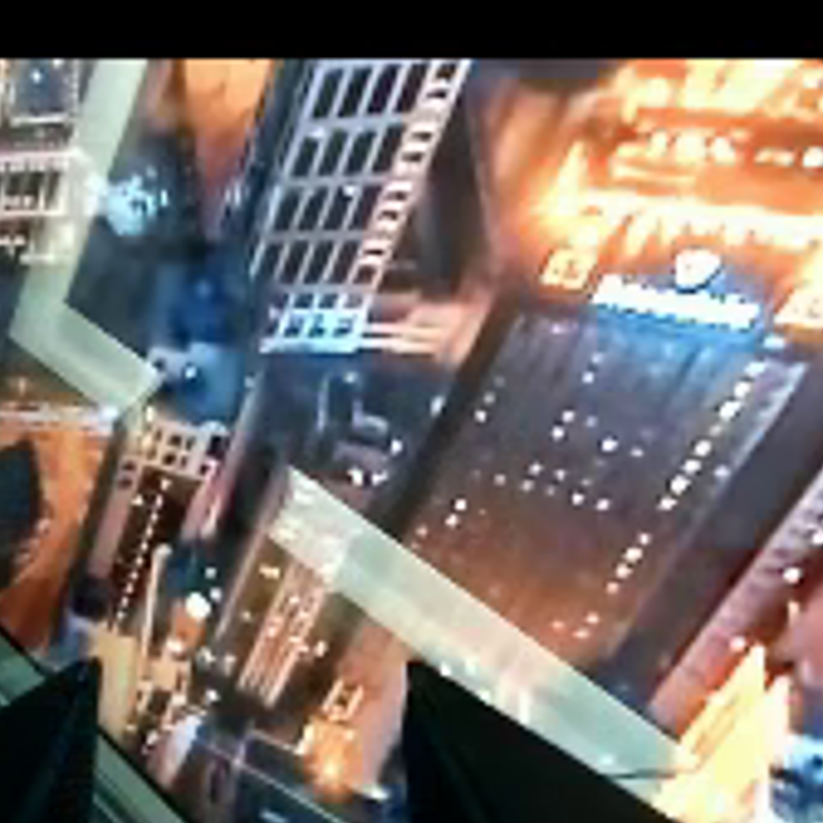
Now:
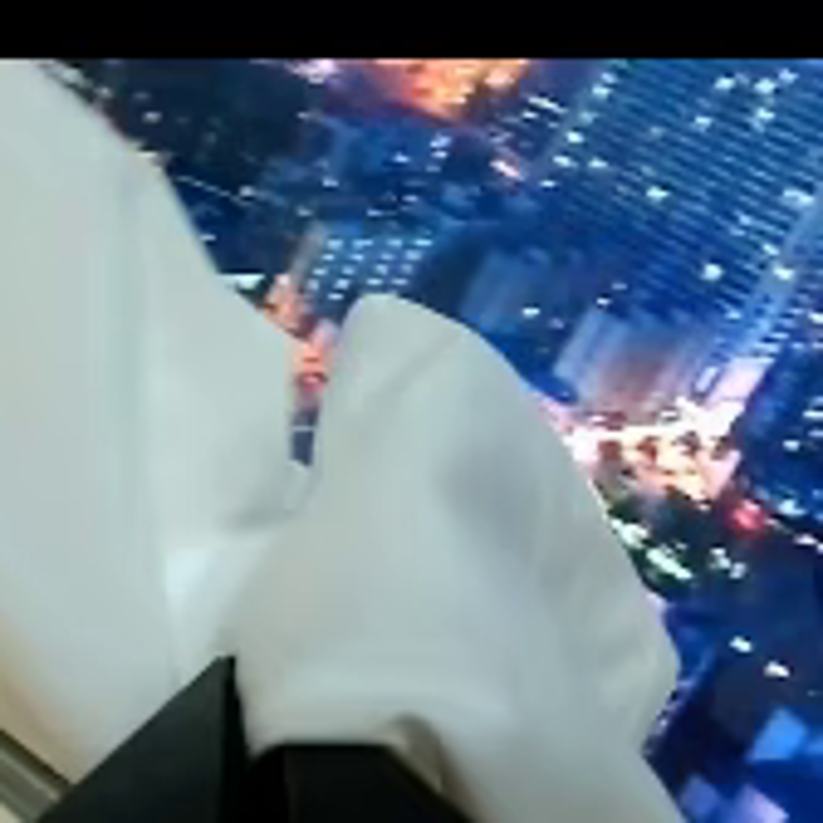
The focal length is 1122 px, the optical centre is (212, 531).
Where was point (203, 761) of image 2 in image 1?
on the gripper
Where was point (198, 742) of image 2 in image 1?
on the gripper
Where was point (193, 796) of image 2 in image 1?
on the gripper
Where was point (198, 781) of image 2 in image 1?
on the gripper
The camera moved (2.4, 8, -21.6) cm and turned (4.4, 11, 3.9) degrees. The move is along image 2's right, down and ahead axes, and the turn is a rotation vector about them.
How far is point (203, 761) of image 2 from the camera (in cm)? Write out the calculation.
In image 1: it moves with the camera, so can't triangulate
Depth by eye ≈ 12.7 cm
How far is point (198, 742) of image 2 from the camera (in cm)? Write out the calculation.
In image 1: it moves with the camera, so can't triangulate
Depth by eye ≈ 13.2 cm
